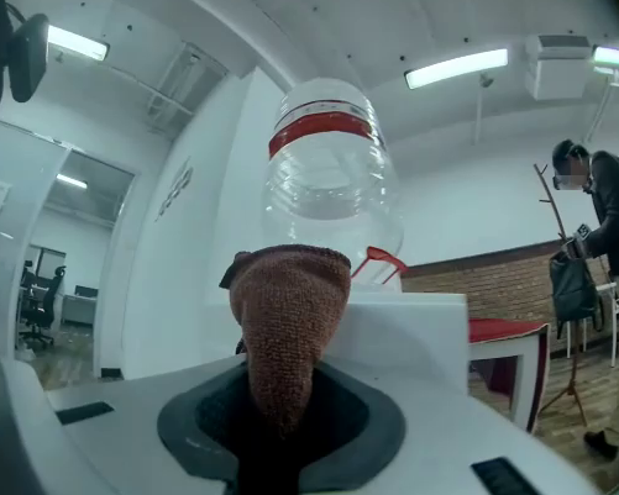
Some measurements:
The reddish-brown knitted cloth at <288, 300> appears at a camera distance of 0.07 metres.
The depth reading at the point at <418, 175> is 2.52 metres.
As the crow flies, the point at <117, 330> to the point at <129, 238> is 0.95 metres.
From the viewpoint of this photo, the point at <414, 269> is 2.41 metres away.
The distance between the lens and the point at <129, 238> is 1.42 metres.
